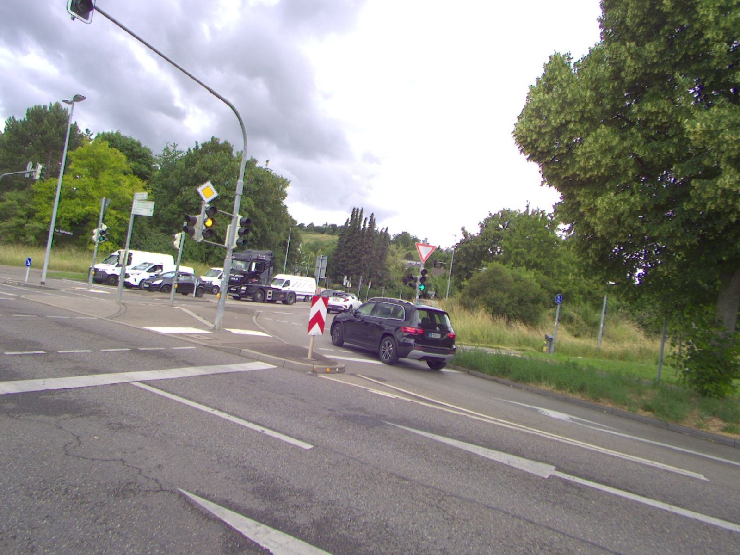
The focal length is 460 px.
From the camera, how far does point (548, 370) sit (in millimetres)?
11828

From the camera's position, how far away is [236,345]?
9886mm

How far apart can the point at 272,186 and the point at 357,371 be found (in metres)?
53.2

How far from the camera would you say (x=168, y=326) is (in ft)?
38.8

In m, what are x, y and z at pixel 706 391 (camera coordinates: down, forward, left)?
(2.47, 10.55, -7.50)

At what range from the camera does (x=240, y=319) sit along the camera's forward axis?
1651 centimetres

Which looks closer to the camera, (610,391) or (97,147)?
(610,391)

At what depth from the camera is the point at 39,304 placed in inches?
500

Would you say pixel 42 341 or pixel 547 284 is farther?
pixel 547 284

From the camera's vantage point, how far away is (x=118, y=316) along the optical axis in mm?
12374

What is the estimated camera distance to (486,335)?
2326cm

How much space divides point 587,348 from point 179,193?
53.2 metres

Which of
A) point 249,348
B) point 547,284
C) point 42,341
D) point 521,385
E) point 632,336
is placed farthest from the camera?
point 547,284

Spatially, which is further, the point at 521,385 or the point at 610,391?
the point at 521,385

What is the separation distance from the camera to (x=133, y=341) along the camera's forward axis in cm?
881

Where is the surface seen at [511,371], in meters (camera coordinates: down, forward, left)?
(2.46, 12.53, -3.82)

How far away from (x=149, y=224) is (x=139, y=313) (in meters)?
46.1

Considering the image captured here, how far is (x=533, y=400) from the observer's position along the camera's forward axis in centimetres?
975

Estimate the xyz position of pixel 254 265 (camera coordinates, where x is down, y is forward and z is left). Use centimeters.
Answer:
(-79, 3216, 827)

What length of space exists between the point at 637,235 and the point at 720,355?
10.5 ft

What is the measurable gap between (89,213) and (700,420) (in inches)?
2033

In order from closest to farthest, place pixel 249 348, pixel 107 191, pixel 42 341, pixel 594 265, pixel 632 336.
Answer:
pixel 42 341 < pixel 249 348 < pixel 594 265 < pixel 632 336 < pixel 107 191

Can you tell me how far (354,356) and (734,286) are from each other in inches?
349
